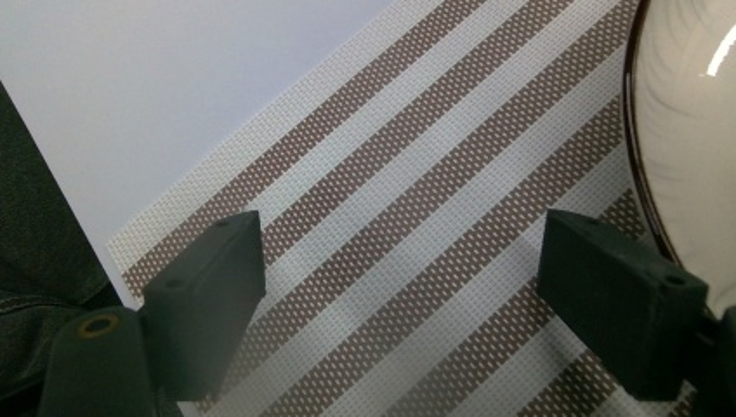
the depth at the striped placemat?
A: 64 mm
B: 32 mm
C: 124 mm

C: 124 mm

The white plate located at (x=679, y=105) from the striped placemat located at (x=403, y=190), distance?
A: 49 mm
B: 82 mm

B: 82 mm

